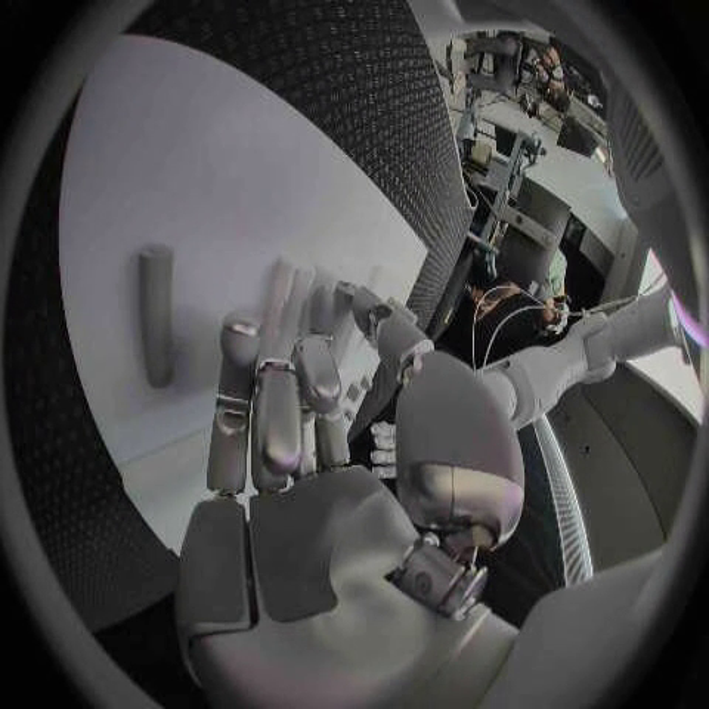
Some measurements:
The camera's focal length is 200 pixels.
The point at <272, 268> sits 11.0 centimeters from the camera.
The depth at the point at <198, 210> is 6.3 centimeters.
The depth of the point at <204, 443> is 12.1 centimeters.
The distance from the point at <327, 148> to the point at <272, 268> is 6.8 centimeters.
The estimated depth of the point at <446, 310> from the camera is 132.3 centimeters.
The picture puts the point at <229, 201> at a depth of 7.2 centimeters.
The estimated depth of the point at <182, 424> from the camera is 10.0 centimeters.
